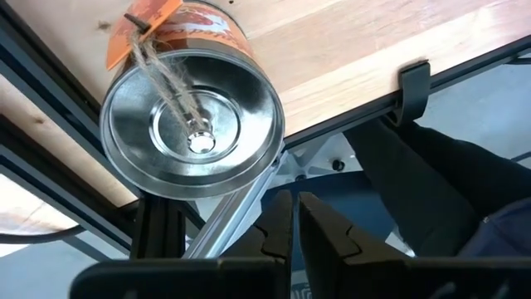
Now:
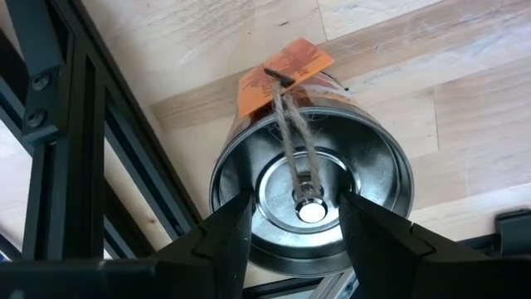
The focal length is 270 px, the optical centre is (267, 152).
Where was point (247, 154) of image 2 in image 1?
moved
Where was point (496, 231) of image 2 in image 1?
[399, 86]
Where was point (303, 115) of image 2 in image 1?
moved
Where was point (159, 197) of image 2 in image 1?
[34, 82]
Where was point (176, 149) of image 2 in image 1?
[38, 17]
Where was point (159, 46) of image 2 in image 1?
out of view
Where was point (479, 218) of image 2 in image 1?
[385, 75]
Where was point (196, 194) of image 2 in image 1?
[87, 80]
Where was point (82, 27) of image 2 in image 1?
out of view
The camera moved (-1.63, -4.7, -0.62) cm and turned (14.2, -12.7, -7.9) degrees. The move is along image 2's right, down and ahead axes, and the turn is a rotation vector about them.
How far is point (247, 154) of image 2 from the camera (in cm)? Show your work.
Match in image 1: it moved, so can't triangulate
Depth by eye ≈ 9.8 cm
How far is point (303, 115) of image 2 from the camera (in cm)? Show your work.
Match in image 1: it moved, so can't triangulate
Depth by eye ≈ 8.8 cm
